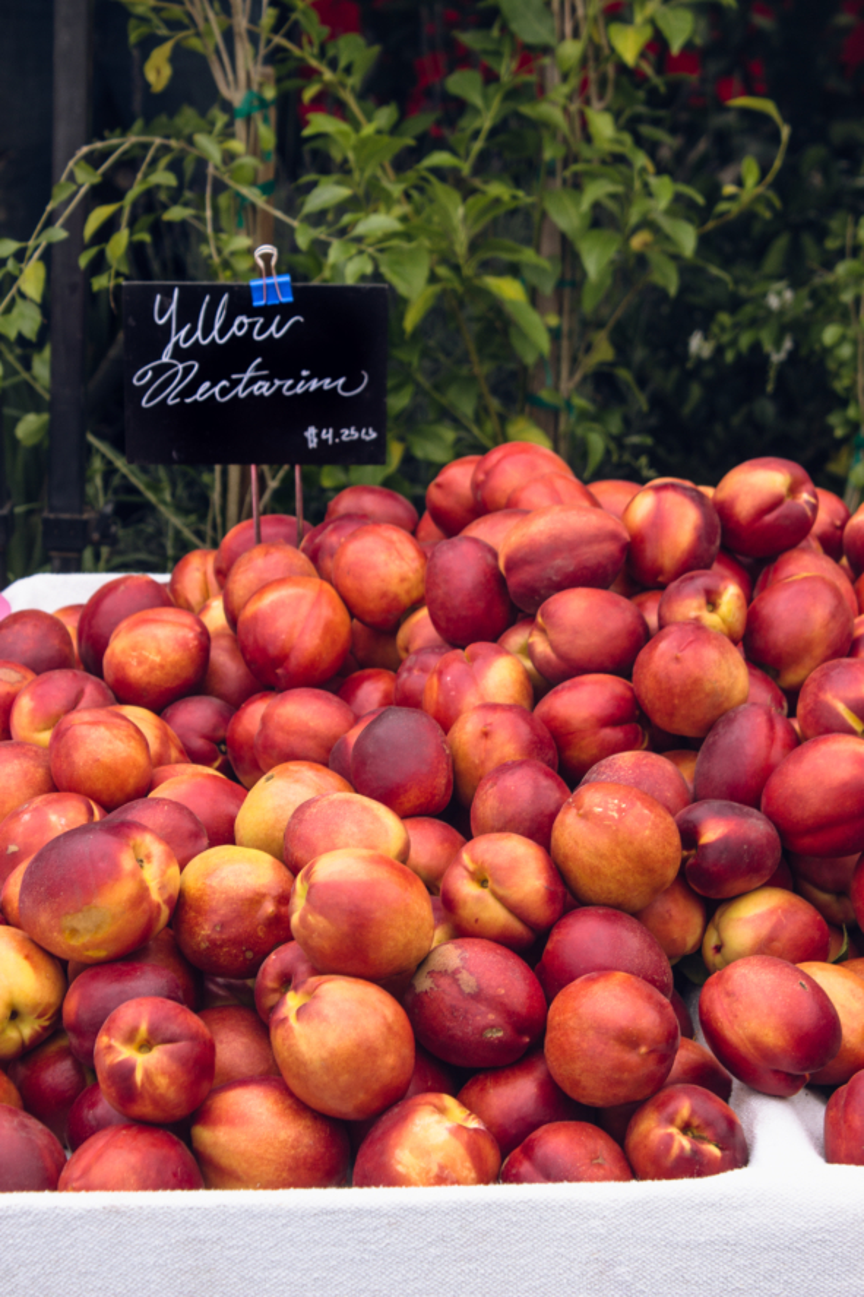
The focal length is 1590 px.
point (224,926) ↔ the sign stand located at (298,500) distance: 35.9 cm.
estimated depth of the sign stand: 104.8 cm.
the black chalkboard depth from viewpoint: 100.9 cm.
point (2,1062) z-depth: 76.9 cm.
